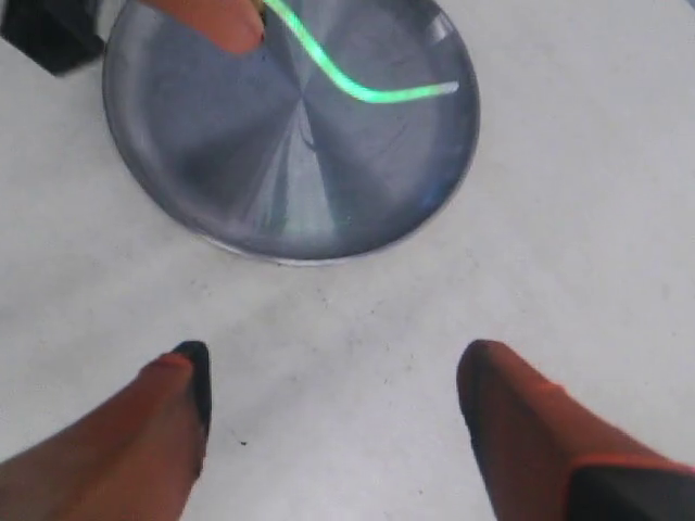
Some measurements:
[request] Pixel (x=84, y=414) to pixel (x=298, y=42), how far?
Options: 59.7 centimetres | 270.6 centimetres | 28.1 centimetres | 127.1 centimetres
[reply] 28.1 centimetres
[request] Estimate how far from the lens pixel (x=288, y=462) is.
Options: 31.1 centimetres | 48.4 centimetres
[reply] 31.1 centimetres
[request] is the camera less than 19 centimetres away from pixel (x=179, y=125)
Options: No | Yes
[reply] No
